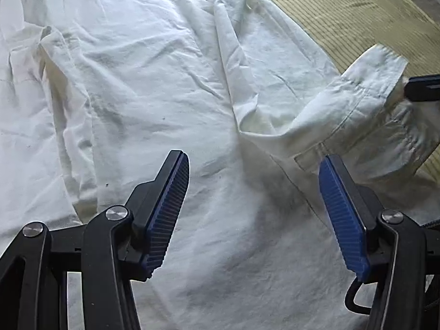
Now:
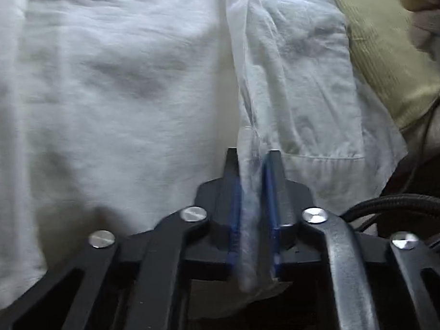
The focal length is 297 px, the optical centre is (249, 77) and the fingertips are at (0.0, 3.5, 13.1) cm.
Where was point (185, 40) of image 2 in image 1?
[243, 233]
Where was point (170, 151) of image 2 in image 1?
[263, 318]
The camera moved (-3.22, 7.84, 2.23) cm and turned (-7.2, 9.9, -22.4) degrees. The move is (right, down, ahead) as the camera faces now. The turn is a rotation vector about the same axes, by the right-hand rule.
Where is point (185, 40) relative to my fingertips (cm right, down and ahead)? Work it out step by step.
In image 1: (243, 233)
Lens distortion: too large to triangulate
Estimated depth: about 14.4 cm
Right of the camera = (x - centre x) * depth / focal length = (185 - 249) * 14.4 / 297 = -3.1 cm
Down from the camera = (y - centre y) * depth / focal length = (40 - 77) * 14.4 / 297 = -1.8 cm
Offset = (right, down, depth) - fingertips = (-3.1, -1.8, 14.4) - (0.0, 3.5, 13.1) = (-3.1, -5.3, 1.3) cm
Would closing now pinch that exact spot? no
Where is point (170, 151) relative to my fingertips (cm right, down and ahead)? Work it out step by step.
In image 1: (263, 318)
Lens distortion: too large to triangulate
Estimated depth: about 11.2 cm
Right of the camera: about -3.1 cm
Down from the camera: about 2.9 cm
Offset = (right, down, depth) - fingertips = (-3.1, 2.9, 11.2) - (0.0, 3.5, 13.1) = (-3.1, -0.6, -1.9) cm
Would closing now pinch that exact spot? maybe
